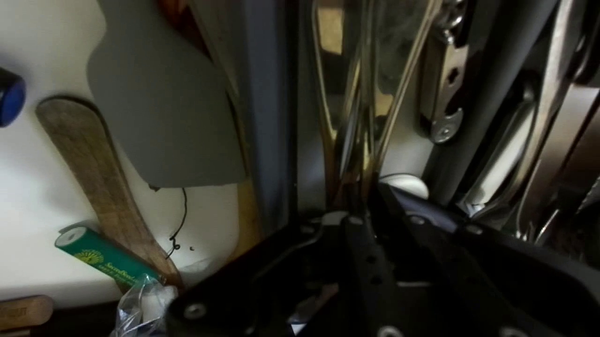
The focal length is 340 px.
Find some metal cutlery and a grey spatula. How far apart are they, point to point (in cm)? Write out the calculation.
Metal cutlery: at (365, 117), depth ≈ 15.1 cm
Grey spatula: at (164, 103), depth ≈ 15.0 cm
Offset in the image plane ≈ 8.8 cm
Depth offset = 15.1 - 15.0 = 0.1 cm
Straight-line distance = √(offset in the image plane² + depth offset²) = √(8.8² + 0.1²) = 8.8 cm
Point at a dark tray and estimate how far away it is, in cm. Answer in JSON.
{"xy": [267, 117], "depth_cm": 12.5}
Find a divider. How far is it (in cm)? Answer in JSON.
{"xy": [493, 94], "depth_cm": 16.6}
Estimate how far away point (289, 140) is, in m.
0.17
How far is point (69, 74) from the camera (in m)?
0.15
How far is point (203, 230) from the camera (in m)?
0.24
